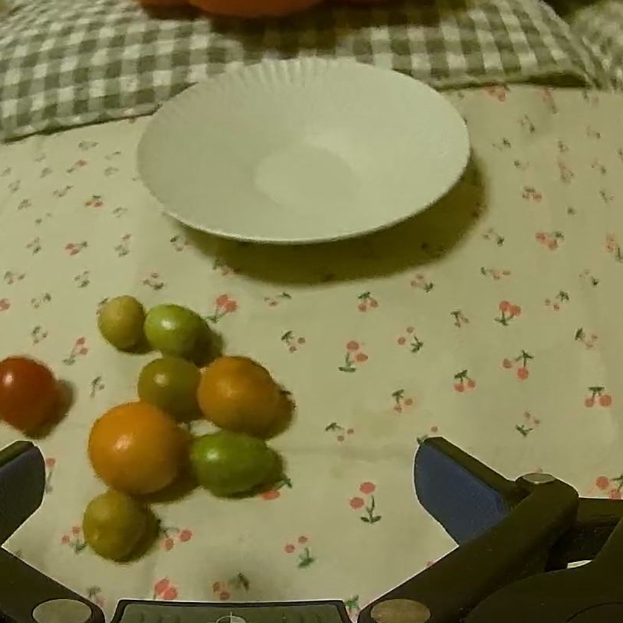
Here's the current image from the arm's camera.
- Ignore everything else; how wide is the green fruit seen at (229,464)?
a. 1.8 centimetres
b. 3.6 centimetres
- b
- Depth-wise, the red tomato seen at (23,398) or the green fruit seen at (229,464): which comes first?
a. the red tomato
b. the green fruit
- b
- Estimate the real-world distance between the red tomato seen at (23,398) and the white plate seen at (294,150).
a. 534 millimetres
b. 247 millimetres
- b
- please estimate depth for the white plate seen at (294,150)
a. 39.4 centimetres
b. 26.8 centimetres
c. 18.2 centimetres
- a
